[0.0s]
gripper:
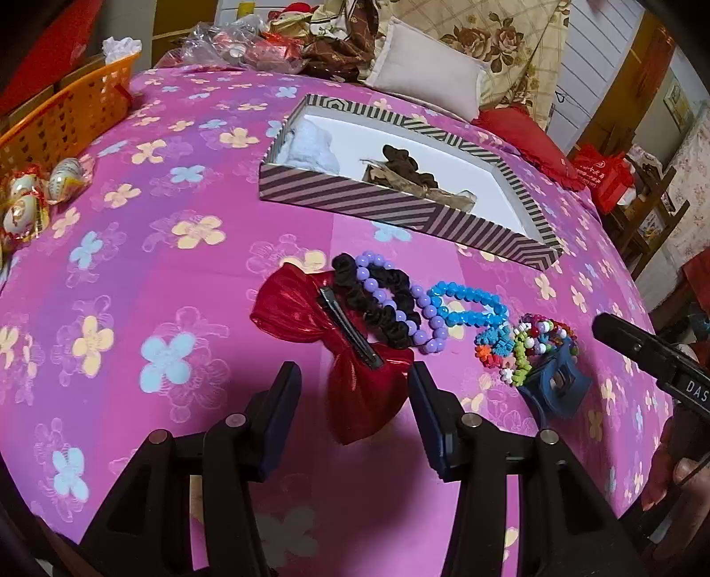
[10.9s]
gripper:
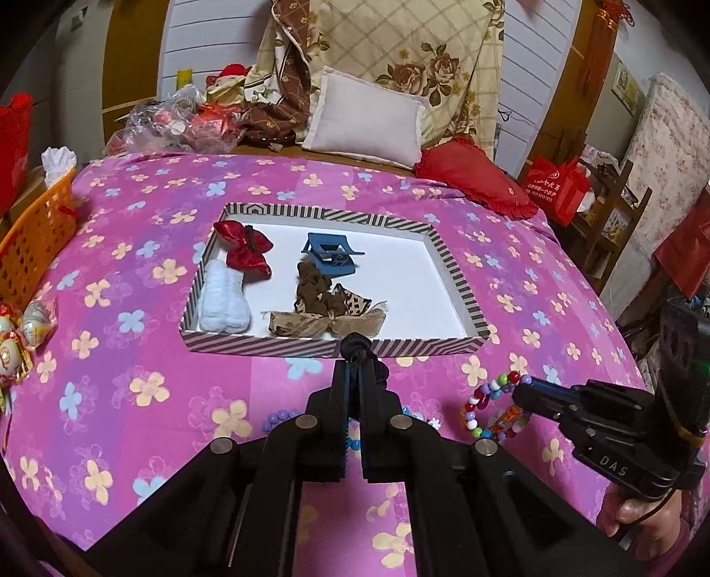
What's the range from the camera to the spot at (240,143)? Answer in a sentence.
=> From where the picture was taken, the spot at (240,143) is about 720 mm away.
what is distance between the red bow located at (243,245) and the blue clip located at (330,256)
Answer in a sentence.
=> The direct distance between the red bow located at (243,245) and the blue clip located at (330,256) works out to 108 mm.
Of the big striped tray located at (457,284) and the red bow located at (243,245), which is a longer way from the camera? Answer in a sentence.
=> Between the big striped tray located at (457,284) and the red bow located at (243,245), the more distant from the lens is the big striped tray.
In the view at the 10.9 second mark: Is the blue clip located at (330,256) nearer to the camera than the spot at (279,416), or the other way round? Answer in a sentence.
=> Comparing the spot at (279,416) and the blue clip located at (330,256), the smaller distance from the camera belongs to the spot at (279,416).
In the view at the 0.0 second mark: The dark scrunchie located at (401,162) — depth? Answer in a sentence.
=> The dark scrunchie located at (401,162) lies at roughly 252 mm from the camera.
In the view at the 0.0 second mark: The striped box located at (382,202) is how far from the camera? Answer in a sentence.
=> The depth of the striped box located at (382,202) is 212 mm.
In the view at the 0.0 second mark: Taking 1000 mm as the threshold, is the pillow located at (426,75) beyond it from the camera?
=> no
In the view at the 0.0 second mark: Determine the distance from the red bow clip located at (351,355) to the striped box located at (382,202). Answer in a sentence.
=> distance from the red bow clip located at (351,355) to the striped box located at (382,202) is roughly 131 mm
